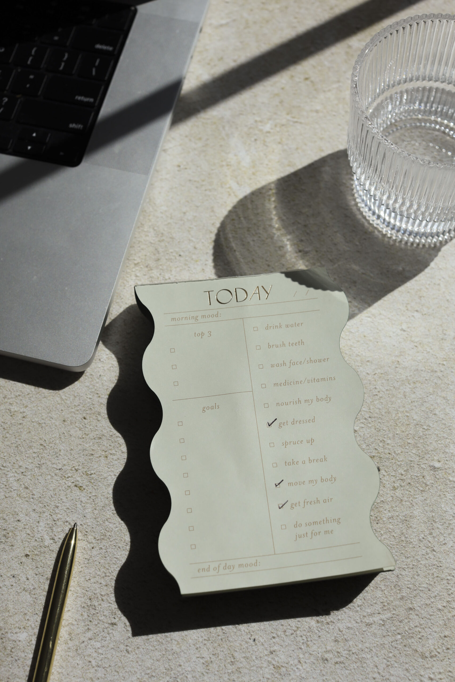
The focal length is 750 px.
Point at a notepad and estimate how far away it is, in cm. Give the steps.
Position in the image: (258, 434)
Edge pixels: (233, 279), (282, 581)
Apparent span = √((282 - 233)² + (581 - 279)²) = 306 px
Actual span ≈ 15.0 cm
Distance from the camera = focal length · actual span / apparent span = 750 · 15.0 / 306 = 36.8 cm
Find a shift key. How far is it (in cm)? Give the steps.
Position in the image: (55, 116)
Edge pixels: (20, 111), (90, 121)
Apparent span = √((90 - 20)² + (121 - 111)²) = 71 px
Actual span ≈ 3.9 cm
Distance from the camera = focal length · actual span / apparent span = 750 · 3.9 / 71 = 41.2 cm
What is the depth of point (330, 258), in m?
0.422
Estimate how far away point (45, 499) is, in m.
0.374
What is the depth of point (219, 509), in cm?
35.5
